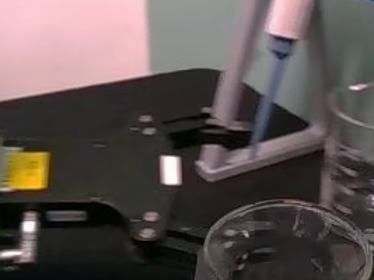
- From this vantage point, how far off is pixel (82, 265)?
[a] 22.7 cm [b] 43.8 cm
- [b]
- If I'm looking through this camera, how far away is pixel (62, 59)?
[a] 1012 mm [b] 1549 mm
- [a]
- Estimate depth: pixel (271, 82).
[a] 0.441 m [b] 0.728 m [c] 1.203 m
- [a]
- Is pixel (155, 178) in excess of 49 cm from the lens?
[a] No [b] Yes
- [a]
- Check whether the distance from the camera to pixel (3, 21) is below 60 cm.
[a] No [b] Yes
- [a]
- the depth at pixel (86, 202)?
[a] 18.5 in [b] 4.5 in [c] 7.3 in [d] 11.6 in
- [d]
